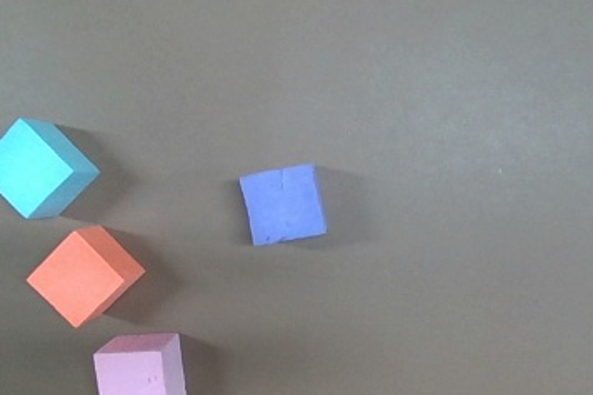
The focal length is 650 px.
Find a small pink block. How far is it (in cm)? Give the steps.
Position in the image: (139, 365)
Endpoints: (98, 383), (182, 372)
Apparent size = √((182 - 98)² + (383 - 372)²) = 85 px
Real size ≈ 7.2 cm
Distance = focal length × real size / apparent size = 650 × 7.2 / 85 = 55.1 cm
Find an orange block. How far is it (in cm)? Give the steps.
Position in the image: (82, 277)
Endpoints: (53, 307), (117, 243)
Apparent size = √((117 - 53)² + (307 - 243)²) = 91 px
Real size ≈ 7.6 cm
Distance = focal length × real size / apparent size = 650 × 7.6 / 91 = 54.3 cm
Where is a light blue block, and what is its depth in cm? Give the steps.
Position in the image: (34, 165)
Endpoints: (4, 136), (70, 202)
Apparent size = √((70 - 4)² + (202 - 136)²) = 93 px
Real size ≈ 7.4 cm
Distance = focal length × real size / apparent size = 650 × 7.4 / 93 = 51.7 cm
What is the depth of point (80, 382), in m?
0.619
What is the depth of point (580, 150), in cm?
58.3
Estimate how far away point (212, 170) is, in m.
0.587
